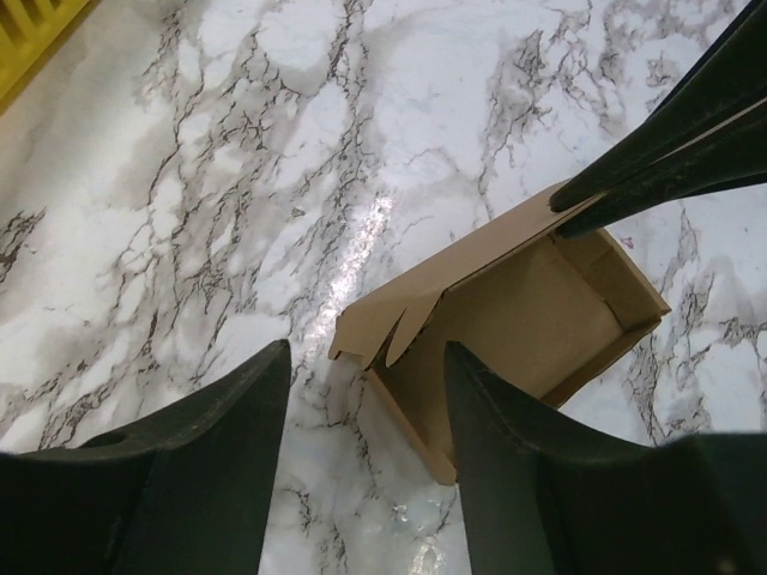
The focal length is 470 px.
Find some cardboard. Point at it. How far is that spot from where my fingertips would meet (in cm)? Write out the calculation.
Where the fingertips would meet: at (366, 352), depth ≈ 14.9 cm
Cardboard: at (544, 306), depth ≈ 23.6 cm
Ahead = object depth − fingertip depth = 23.6 − 14.9 = 8.7 cm
Right of the fingertips ≈ 8.6 cm
Down from the fingertips ≈ -1.2 cm
Total distance = √(ahead² + right² + down²) = √(8.7² + 8.6² + (-1.2)²) = 12.3 cm
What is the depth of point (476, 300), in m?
0.23
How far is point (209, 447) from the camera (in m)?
0.08
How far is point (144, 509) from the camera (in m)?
0.06
